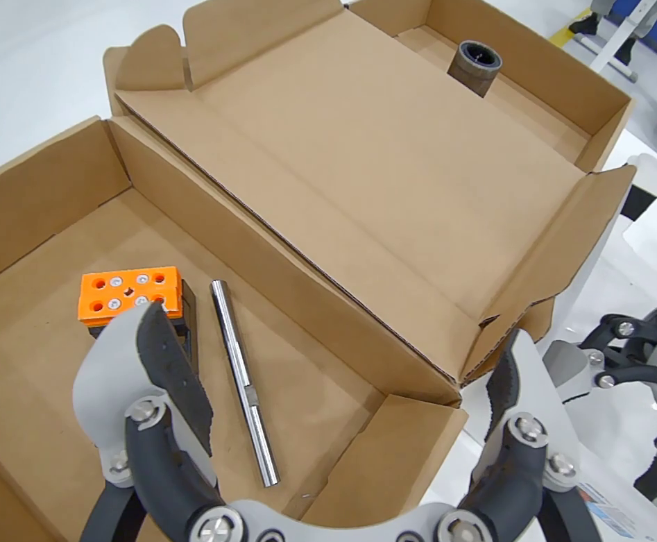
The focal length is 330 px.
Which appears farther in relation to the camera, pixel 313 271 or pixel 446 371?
pixel 313 271

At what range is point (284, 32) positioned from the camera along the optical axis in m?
0.336

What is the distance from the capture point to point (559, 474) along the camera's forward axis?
0.069 metres

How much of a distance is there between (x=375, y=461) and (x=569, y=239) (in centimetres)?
20.7

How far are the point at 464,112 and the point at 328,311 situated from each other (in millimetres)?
247

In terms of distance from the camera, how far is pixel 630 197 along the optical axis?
0.310m

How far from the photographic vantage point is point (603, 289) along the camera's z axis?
1.090 ft

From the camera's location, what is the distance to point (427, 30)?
0.525 metres

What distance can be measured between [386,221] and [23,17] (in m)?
2.175

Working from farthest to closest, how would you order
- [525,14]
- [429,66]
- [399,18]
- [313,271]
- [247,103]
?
[525,14] > [399,18] > [429,66] > [247,103] > [313,271]

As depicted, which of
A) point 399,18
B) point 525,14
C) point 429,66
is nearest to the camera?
point 429,66

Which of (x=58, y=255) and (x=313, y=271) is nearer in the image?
(x=313, y=271)

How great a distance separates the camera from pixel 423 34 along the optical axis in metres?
0.515

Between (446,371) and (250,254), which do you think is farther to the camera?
(250,254)

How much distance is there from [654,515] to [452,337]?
138 mm

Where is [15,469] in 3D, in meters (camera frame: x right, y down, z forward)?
(-0.196, 0.121, 0.182)

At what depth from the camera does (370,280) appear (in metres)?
0.215

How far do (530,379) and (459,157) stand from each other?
0.256 metres

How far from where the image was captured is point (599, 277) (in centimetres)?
33.8

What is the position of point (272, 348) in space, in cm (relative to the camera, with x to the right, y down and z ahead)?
(-4.3, 5.8, 24.9)

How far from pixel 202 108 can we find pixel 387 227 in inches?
7.12

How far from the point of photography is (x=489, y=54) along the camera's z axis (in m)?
0.382

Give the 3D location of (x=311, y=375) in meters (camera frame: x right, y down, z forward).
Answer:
(-0.013, 0.078, 0.242)
